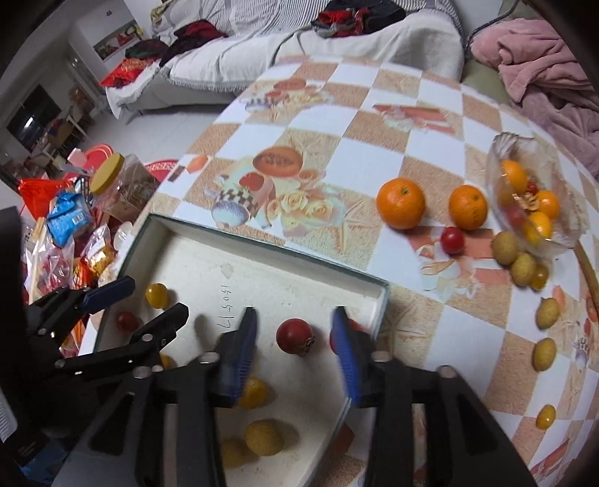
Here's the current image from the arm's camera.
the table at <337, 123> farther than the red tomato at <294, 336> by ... 9cm.
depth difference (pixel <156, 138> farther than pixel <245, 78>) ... 61cm.
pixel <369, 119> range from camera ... 22cm.
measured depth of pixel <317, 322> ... 15cm.
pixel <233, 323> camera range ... 16cm.
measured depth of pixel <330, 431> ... 12cm.
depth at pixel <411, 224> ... 15cm.
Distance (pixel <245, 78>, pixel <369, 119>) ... 88cm.
